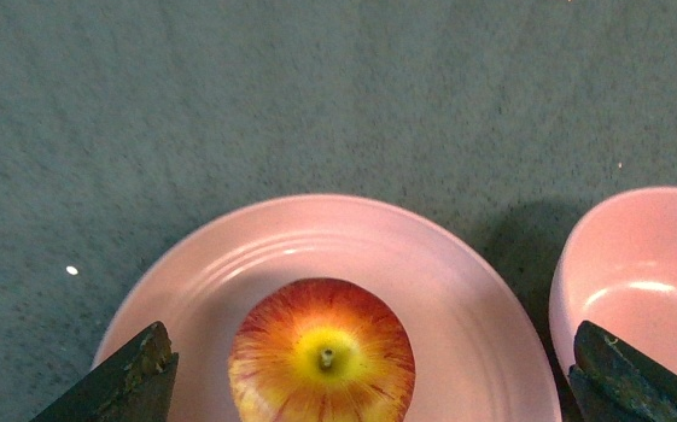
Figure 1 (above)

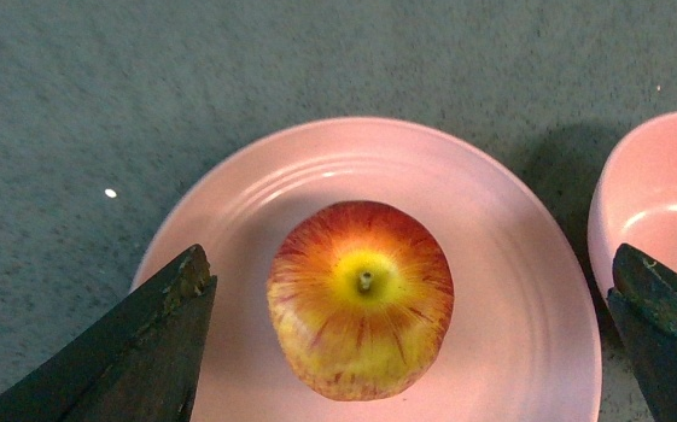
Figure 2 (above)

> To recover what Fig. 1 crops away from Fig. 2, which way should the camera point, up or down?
Down
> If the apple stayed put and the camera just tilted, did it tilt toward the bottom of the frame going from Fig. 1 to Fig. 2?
Yes
